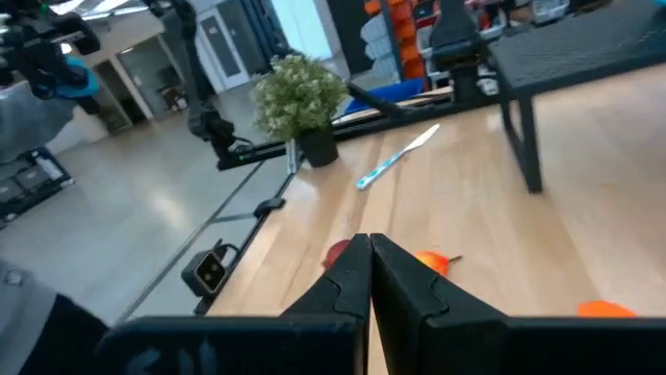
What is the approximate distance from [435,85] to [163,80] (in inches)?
178.06

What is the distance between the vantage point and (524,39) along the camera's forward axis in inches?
18.29

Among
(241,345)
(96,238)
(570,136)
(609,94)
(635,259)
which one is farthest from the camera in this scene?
(96,238)

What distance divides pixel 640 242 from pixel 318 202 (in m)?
0.409

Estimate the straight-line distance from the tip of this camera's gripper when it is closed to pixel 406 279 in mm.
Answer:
38

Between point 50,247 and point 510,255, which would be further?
point 50,247

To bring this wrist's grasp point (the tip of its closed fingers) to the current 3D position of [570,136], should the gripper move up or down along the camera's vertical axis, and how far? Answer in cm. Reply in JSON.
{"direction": "up", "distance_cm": 9.3}

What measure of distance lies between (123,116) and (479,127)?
5.952 m

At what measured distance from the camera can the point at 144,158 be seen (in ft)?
17.763

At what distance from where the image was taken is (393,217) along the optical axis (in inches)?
18.17

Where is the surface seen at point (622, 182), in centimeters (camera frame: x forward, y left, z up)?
(36.4, -31.7, 0.7)

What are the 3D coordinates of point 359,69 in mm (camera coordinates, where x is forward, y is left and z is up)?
(4787, -359, 1717)

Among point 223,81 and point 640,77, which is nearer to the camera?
point 640,77

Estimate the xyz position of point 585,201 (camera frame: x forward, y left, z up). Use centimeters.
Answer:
(36.1, -27.3, -1.3)

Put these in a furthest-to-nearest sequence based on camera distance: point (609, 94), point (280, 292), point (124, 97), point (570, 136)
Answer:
point (124, 97), point (609, 94), point (570, 136), point (280, 292)

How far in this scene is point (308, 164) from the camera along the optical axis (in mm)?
734

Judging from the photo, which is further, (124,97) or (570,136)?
(124,97)

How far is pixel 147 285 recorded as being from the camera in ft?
7.313

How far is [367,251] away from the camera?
0.291 ft

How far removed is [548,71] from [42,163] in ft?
20.864

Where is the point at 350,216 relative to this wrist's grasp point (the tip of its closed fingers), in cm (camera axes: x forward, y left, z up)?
(39.3, -1.3, -2.1)

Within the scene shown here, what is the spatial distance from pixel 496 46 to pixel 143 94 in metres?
5.773

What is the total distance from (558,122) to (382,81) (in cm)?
251.6

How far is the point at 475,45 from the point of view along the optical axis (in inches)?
23.71

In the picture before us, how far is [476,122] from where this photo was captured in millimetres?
616

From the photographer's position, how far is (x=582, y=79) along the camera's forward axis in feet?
1.055

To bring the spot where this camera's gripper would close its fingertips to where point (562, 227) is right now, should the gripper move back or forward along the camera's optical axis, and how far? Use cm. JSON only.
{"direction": "forward", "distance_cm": 23.4}
